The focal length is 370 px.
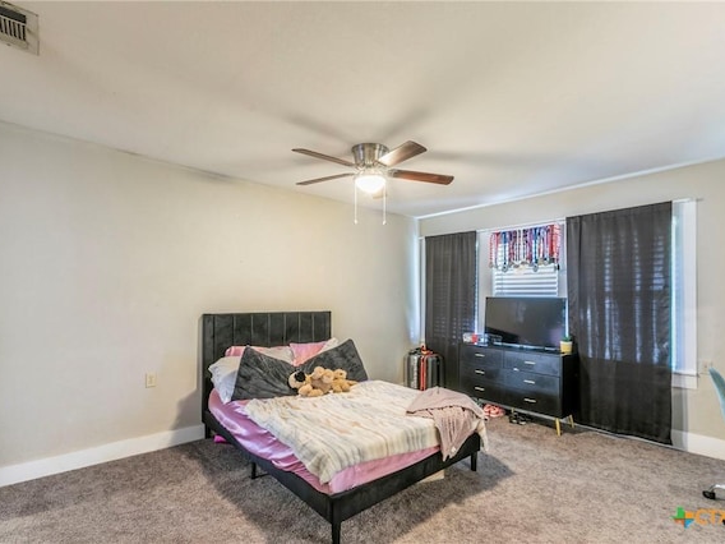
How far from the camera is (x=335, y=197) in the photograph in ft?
15.5

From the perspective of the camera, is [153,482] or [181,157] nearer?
[153,482]

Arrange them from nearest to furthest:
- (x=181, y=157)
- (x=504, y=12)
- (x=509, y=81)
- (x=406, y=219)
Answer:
(x=504, y=12) < (x=509, y=81) < (x=181, y=157) < (x=406, y=219)

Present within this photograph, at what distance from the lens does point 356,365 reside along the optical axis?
3.74 metres

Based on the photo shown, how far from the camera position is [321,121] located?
2.64 m

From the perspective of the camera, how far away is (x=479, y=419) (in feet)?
9.38

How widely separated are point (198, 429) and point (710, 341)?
4820 mm

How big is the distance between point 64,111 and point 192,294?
1.74 meters

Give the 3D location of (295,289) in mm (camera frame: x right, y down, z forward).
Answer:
(-787, 204, 4458)

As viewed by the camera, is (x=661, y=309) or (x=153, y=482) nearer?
(x=153, y=482)

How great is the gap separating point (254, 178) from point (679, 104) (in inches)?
141

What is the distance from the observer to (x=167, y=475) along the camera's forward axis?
294cm

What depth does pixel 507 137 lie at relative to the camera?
9.35ft

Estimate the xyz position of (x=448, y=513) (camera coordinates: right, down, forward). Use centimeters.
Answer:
(56, 157, 241)

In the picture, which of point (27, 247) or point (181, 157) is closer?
point (27, 247)

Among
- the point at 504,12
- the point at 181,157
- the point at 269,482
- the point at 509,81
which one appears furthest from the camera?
the point at 181,157

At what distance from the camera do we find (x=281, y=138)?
2.94 meters

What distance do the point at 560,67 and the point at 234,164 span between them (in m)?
2.80

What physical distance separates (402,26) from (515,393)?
12.5 ft

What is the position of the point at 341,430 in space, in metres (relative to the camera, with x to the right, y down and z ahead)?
(-0.13, 1.01, 2.38)

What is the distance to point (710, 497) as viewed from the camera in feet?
8.32

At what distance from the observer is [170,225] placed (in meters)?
3.60

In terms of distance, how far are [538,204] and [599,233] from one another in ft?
2.73
